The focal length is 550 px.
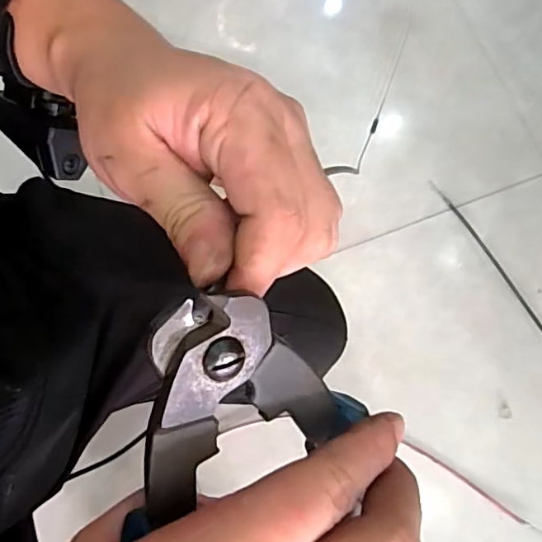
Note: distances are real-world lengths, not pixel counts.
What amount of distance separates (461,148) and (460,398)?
1.149ft

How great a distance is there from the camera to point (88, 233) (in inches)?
18.07

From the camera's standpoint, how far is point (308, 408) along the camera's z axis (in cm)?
19.0

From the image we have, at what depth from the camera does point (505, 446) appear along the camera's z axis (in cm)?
69.5

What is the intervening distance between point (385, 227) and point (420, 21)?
1.108ft

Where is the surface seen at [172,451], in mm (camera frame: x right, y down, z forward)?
(-30, 55, 166)

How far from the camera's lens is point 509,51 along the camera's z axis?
2.836ft

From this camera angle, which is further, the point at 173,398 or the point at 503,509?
the point at 503,509

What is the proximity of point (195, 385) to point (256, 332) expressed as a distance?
0.024 metres

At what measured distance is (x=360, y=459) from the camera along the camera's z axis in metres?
0.175

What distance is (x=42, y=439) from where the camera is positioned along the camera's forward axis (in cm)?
35.9

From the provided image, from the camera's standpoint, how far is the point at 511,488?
682mm

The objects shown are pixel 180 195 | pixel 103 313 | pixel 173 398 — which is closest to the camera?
pixel 173 398

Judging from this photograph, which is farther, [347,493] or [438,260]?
[438,260]

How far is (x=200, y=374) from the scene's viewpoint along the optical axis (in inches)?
6.30

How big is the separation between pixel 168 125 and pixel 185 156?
0.038 feet

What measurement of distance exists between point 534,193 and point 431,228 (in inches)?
6.01

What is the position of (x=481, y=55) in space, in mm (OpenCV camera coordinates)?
(310, -319, 855)

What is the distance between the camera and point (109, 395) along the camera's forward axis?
1.359 feet

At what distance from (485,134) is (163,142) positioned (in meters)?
0.734

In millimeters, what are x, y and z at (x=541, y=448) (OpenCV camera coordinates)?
(328, 218, 695)

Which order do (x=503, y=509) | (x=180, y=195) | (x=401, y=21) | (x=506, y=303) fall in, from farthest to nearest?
(x=401, y=21) > (x=506, y=303) > (x=503, y=509) > (x=180, y=195)

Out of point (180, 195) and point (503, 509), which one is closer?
point (180, 195)
